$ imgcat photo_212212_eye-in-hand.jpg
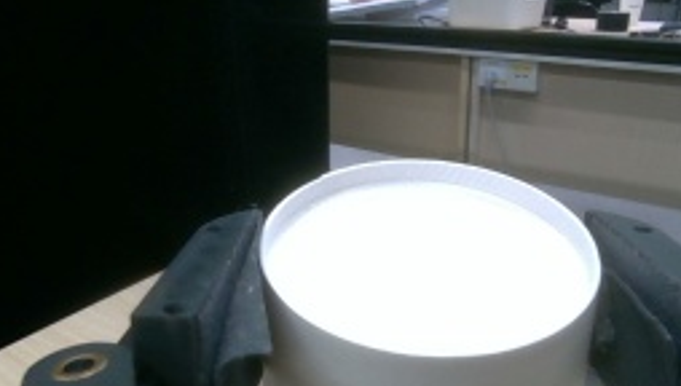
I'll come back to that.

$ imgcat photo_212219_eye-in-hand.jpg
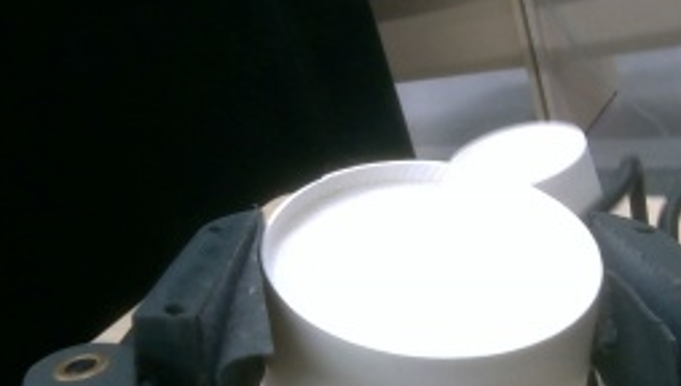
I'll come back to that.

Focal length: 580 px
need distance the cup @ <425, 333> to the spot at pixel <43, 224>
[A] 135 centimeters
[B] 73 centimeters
A

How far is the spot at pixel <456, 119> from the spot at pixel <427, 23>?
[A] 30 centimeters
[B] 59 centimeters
B

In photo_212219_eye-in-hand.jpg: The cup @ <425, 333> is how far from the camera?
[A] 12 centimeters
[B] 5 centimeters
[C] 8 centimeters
C

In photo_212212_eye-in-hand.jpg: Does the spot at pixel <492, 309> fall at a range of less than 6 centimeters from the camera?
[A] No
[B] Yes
A

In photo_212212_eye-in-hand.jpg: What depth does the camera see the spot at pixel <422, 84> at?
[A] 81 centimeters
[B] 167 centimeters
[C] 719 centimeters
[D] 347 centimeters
B

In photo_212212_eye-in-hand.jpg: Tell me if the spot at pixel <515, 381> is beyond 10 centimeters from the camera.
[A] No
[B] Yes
A

